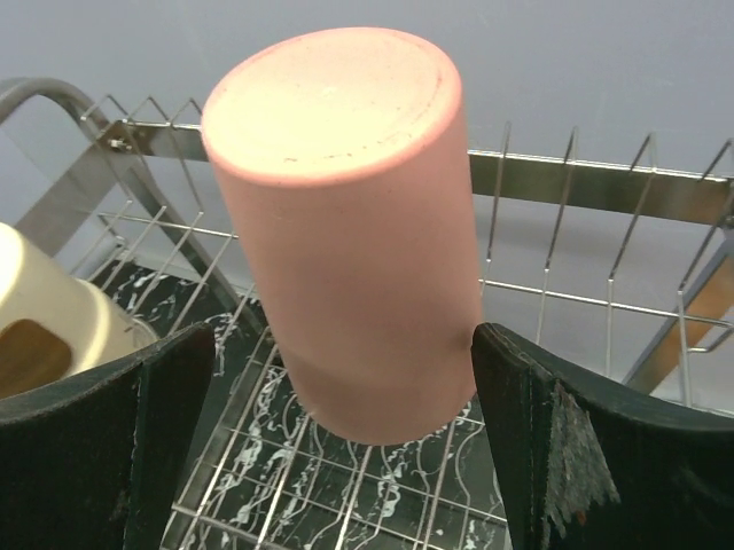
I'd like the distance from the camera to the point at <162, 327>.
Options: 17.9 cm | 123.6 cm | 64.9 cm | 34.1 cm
64.9 cm

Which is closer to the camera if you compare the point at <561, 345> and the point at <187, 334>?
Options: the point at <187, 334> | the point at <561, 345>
the point at <187, 334>

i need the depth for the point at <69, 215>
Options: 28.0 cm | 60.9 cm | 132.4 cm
28.0 cm

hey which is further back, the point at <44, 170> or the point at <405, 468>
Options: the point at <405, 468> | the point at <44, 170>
the point at <44, 170>

